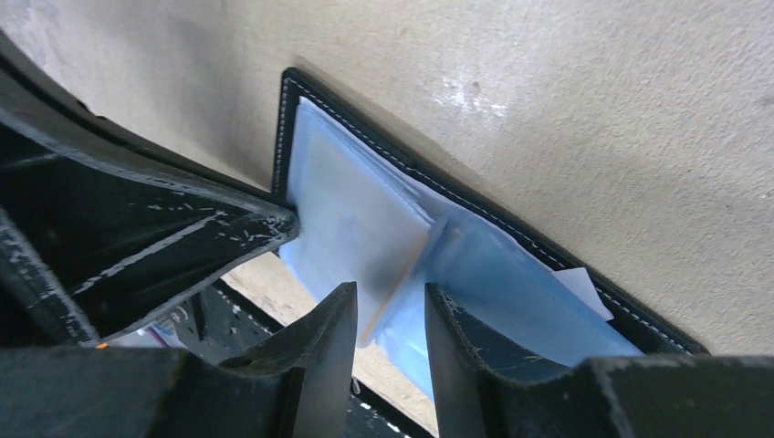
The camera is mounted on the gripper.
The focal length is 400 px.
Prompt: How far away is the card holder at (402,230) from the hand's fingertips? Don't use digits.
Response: one inch

